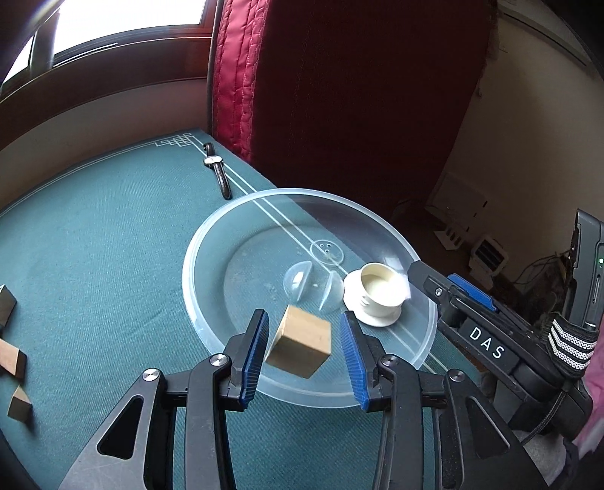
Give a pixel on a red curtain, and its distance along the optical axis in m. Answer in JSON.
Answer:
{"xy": [340, 94], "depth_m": 0.354}

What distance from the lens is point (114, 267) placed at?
0.175 meters

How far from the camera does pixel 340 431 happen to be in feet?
0.429

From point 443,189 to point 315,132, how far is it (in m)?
1.664

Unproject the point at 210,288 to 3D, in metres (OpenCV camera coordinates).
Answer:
(-0.076, 0.027, 0.180)

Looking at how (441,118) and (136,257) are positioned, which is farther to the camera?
(441,118)

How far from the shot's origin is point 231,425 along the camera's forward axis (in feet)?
0.393

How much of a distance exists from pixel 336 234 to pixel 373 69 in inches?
15.21

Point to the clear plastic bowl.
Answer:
(196, 279)

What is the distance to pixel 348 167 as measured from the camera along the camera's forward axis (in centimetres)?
53.0

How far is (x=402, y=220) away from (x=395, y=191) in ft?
1.513

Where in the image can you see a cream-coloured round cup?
(378, 294)

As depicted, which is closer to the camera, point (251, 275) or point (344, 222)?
point (251, 275)

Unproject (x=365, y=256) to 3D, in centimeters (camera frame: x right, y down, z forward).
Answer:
(7.2, 0.2, 26.0)

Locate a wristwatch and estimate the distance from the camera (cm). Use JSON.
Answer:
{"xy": [219, 173], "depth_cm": 28.9}

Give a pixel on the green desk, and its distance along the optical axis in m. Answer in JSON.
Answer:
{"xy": [113, 234], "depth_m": 0.200}

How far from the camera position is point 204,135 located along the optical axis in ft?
1.361

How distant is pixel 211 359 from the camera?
0.255ft

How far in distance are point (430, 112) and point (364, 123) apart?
50.6 centimetres

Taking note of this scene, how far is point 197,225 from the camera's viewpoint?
238mm

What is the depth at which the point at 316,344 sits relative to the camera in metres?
0.104

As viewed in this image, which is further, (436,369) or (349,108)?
(349,108)

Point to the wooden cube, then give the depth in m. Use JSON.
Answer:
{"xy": [301, 346], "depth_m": 0.103}
